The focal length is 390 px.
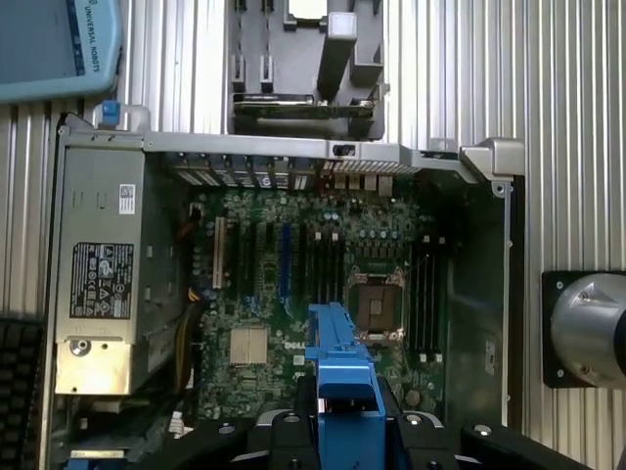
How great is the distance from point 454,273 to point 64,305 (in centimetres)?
42.1

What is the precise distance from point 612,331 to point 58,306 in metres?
0.581

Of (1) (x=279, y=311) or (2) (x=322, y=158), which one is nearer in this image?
(2) (x=322, y=158)

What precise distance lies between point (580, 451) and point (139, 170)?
648mm

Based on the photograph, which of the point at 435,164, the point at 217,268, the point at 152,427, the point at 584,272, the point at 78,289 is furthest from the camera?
the point at 584,272

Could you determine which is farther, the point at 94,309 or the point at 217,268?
the point at 217,268

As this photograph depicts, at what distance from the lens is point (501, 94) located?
53.0 centimetres

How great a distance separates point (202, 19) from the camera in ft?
1.648

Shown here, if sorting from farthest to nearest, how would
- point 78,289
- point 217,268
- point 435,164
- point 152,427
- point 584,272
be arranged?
point 584,272
point 217,268
point 152,427
point 435,164
point 78,289

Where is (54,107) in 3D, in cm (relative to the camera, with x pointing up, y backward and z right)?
(17.1, -49.1, -33.3)

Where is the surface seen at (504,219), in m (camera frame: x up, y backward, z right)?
(0.018, -0.349, 0.175)

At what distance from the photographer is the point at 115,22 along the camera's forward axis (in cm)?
46.1

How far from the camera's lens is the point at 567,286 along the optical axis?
0.519m

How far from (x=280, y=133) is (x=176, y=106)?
138 millimetres

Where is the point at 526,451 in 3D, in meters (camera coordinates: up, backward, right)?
(-0.048, -0.087, 0.049)

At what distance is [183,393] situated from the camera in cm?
41.5

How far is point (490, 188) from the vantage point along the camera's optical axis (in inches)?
13.89

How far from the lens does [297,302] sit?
1.571 ft

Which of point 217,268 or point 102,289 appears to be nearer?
point 102,289

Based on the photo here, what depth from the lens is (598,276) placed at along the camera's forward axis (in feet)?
1.671

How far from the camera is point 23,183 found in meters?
0.487

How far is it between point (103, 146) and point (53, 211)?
69 mm

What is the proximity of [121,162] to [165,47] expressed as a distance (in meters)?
0.251
